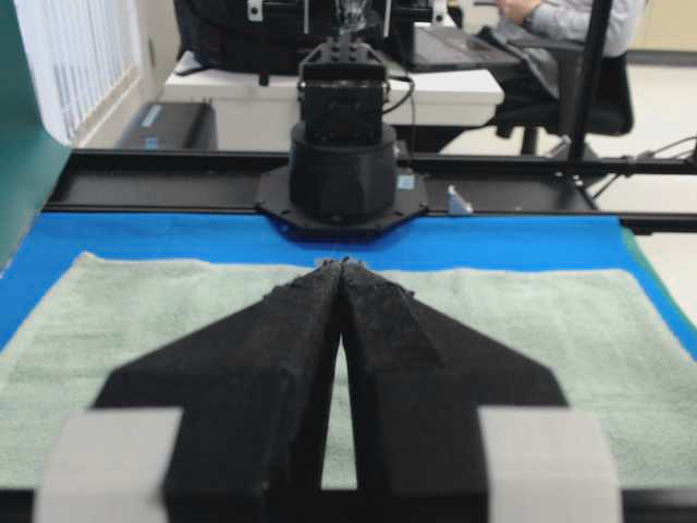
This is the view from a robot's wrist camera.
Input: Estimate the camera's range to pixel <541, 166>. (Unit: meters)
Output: around 0.923 meters
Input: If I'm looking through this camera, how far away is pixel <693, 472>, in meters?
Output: around 0.088 meters
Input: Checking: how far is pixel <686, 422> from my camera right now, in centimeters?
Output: around 8.8 centimeters
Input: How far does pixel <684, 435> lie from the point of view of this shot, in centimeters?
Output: around 8.8 centimeters
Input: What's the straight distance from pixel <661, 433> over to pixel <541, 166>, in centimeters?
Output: around 87.9 centimeters
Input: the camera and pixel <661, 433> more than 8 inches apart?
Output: nope
